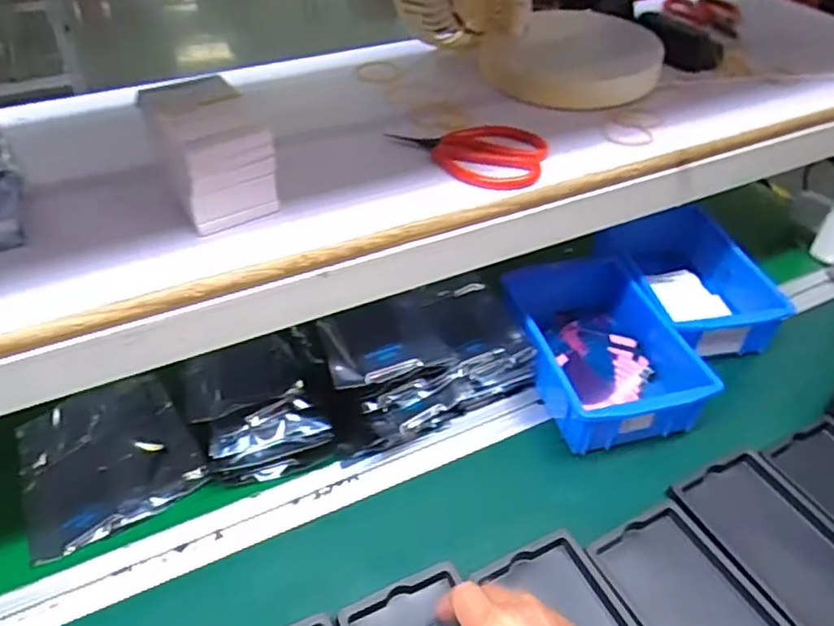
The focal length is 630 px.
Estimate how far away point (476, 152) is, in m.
0.480
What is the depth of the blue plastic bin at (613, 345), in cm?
61.3
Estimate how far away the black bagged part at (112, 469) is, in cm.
54.6
